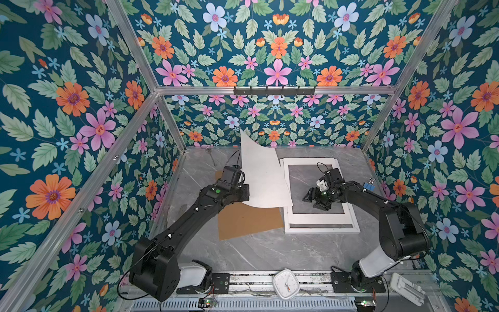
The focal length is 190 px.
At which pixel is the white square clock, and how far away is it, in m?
(286, 284), 0.720 m
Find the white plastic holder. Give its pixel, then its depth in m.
(413, 293), 0.712 m
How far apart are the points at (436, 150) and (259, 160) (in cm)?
79.4
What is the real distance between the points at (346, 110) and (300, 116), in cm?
25.3
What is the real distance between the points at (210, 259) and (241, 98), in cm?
78.3
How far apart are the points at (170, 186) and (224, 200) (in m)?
0.65
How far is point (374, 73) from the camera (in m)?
0.90
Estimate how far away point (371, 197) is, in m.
0.57
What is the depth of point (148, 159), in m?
0.93
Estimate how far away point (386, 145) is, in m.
1.05
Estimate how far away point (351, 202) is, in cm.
64.7
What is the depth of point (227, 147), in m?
1.26
